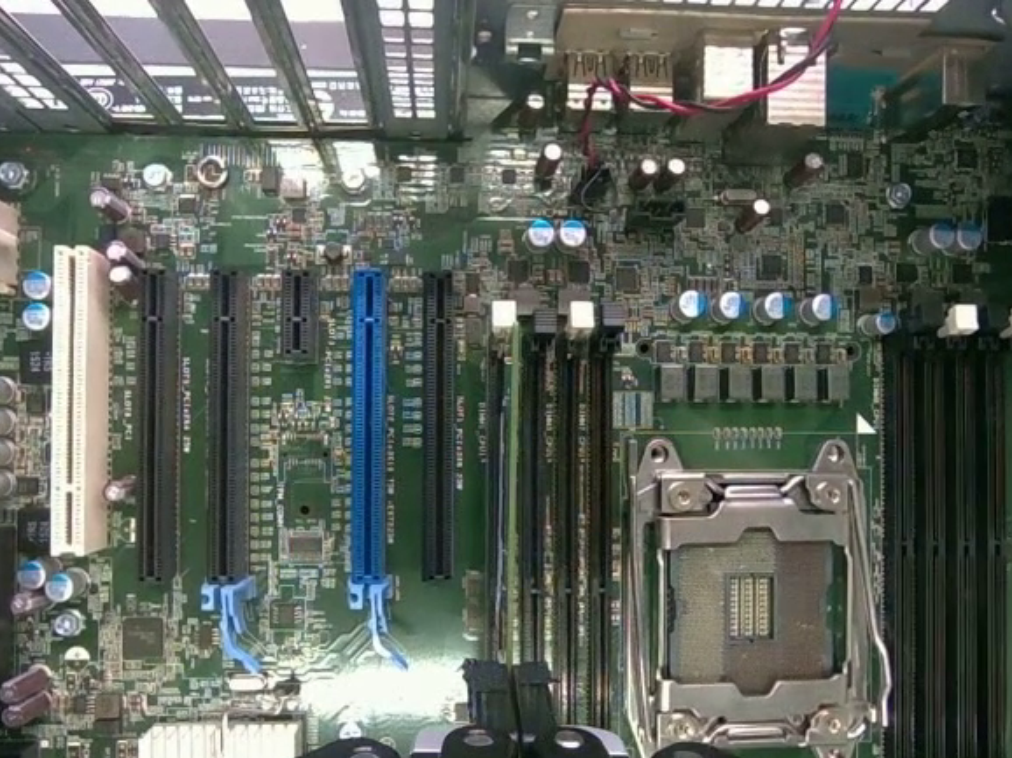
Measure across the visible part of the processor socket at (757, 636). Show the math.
True span ~ 8.3 cm
Endpoints: (756, 744), (759, 472)
Span in the image = sqrt((759 - 756)**2 + (744 - 472)**2) = 272 px
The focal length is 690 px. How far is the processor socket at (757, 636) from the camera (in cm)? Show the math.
Depth = focal length * true span / span in the image = 690 * 8.3 / 272 = 21.1 cm
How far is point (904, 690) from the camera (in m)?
0.212
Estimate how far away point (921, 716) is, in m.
0.212
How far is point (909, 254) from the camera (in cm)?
21.8
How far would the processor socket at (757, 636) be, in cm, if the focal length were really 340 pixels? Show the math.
Depth = focal length * true span / span in the image = 340 * 8.3 / 272 = 10.4 cm
